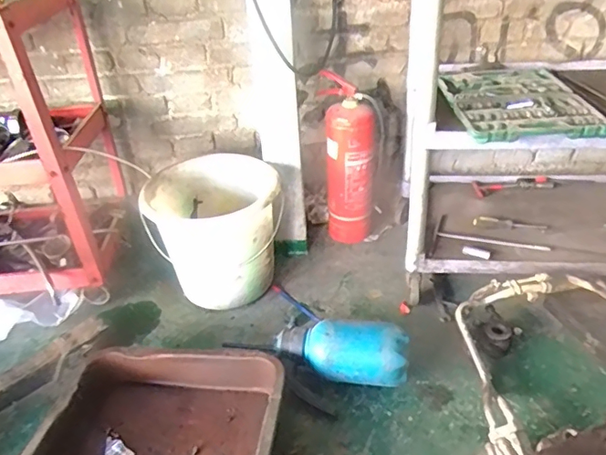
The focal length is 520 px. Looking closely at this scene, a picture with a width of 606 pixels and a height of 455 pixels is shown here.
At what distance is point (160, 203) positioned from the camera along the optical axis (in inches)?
50.90

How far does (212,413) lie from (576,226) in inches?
39.12

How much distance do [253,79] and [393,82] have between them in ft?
1.29

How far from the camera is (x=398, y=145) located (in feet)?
5.05

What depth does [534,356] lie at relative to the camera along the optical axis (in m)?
1.13

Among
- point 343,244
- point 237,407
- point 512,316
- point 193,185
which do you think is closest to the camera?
point 237,407

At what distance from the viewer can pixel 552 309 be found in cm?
122.3

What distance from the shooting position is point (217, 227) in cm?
123.4

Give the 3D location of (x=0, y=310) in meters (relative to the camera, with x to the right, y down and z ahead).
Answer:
(-0.756, 0.207, 1.299)

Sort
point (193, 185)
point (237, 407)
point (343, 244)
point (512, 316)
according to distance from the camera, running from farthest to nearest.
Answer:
point (343, 244)
point (193, 185)
point (512, 316)
point (237, 407)

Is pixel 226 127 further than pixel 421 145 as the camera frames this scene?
Yes

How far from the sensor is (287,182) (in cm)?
133.8

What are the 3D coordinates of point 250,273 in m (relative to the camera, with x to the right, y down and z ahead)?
(-0.128, 0.113, 1.273)

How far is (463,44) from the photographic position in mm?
1412

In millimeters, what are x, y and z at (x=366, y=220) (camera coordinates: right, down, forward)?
(189, -20, 1546)

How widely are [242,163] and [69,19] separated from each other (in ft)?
1.69

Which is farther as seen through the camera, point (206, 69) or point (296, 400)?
point (206, 69)

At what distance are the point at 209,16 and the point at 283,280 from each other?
718mm

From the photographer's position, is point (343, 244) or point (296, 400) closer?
point (296, 400)

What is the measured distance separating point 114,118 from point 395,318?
2.998ft

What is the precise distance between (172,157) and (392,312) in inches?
30.53

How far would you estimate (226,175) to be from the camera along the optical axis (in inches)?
54.02

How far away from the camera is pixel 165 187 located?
133.1 centimetres
